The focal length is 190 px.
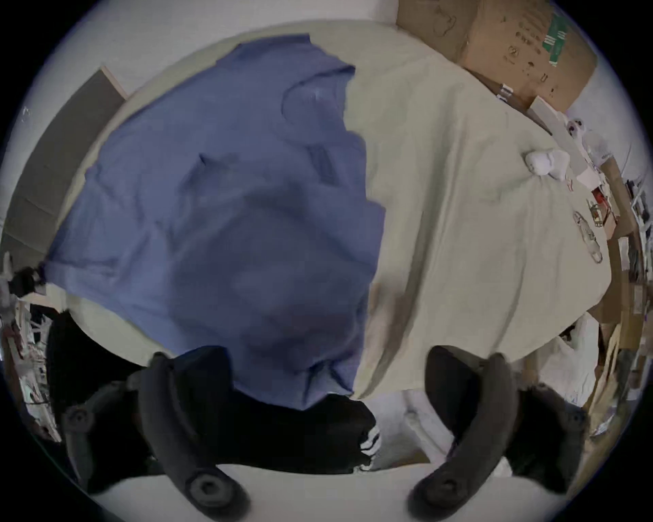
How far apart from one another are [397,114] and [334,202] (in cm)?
14.1

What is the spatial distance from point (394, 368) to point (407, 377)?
0.02m

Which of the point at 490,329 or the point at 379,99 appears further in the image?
the point at 379,99

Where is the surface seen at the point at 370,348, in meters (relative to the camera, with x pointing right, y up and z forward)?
(0.030, -0.059, 0.120)

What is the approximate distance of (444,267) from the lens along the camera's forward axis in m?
0.12

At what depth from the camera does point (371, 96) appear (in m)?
0.17

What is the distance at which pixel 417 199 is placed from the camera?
0.441 ft

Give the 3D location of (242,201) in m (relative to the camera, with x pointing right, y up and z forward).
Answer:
(-0.059, 0.042, 0.124)

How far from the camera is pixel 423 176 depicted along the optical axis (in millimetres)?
139

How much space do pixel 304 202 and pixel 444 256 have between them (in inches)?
4.19

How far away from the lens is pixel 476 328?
112 millimetres

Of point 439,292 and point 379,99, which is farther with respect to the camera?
point 379,99

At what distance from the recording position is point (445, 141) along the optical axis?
0.15 metres

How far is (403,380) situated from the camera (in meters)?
0.12

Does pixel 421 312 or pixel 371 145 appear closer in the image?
pixel 421 312

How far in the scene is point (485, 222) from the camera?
5.06 inches

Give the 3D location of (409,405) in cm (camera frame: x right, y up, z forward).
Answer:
(27.7, -48.3, 49.0)

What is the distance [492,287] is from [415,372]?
91 mm

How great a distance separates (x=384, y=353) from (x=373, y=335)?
0.01 meters

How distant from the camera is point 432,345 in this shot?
0.372 feet

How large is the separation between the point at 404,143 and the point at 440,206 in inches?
2.77
